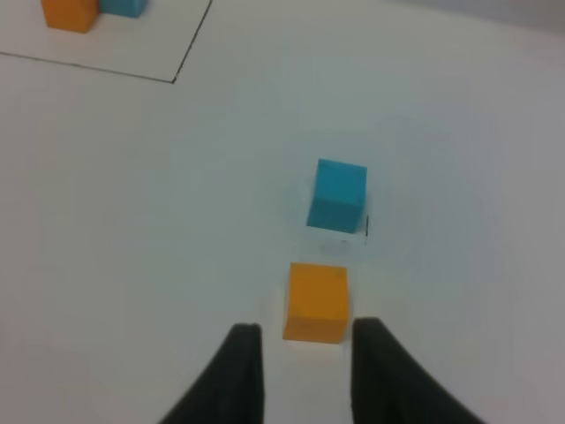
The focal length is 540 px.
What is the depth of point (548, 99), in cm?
58.9
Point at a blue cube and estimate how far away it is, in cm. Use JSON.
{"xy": [337, 194], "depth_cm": 41.2}
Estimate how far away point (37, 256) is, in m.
0.393
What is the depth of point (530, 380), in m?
0.379
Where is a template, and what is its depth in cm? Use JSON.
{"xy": [71, 14], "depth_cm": 54.6}
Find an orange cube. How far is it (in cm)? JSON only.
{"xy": [317, 302], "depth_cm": 35.0}
